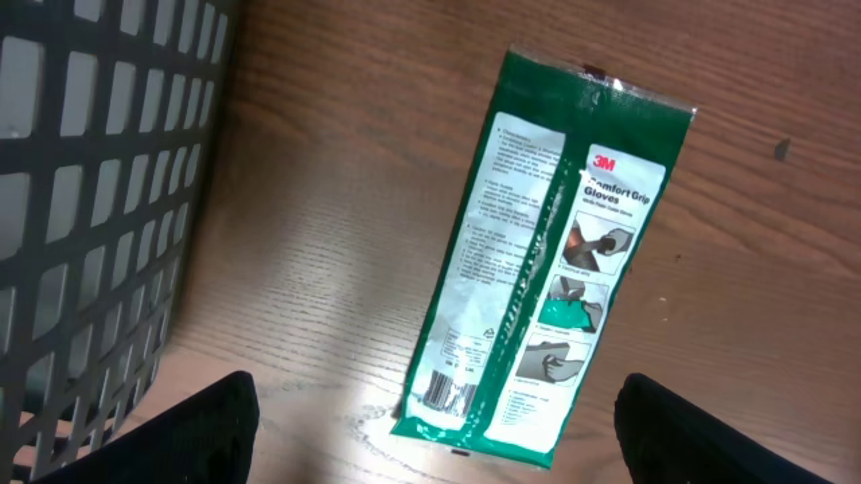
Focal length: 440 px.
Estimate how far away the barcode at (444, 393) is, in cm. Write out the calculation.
True span ~ 3.6 cm
Endpoints: (428, 387), (471, 403)
Span in the image = sqrt((471 - 428)**2 + (403 - 387)**2) = 46 px
Depth = focal length * true span / span in the image = 440 * 3.6 / 46 = 34.4 cm
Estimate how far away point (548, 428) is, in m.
0.35
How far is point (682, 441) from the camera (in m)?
0.07
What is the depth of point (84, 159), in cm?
14.8
